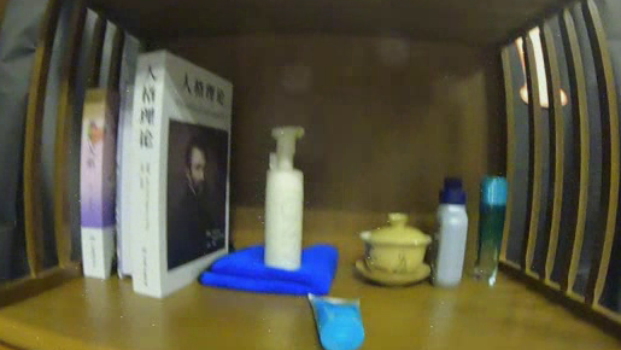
Input: Is the books at (x=159, y=174) at a shallower depth than the blue tube at (x=337, y=324)?
Output: no
Input: Is the lidded cup at (x=394, y=249) at a shallower depth than the point at (x=361, y=158)?
Output: yes
Input: Is the point at (x=490, y=210) at a shallower depth than the point at (x=409, y=326)?
Output: no
Input: Is the point at (x=303, y=50) at a shallower depth than the point at (x=186, y=266)?
Output: no
